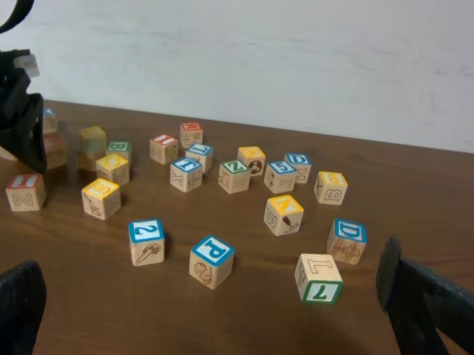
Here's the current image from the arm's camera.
So if I just push forward from here, do I pass within 2 inches of the block located at (x=213, y=253)? Answer yes or no. No.
How far is the blue-faced cube located at (x=347, y=236) from the end effector fingertips, in inches? Leave out the unit. 10.6
Can you tell how far the block located at (x=213, y=253) is from the camera, in inches? Leave out the unit. 11.5
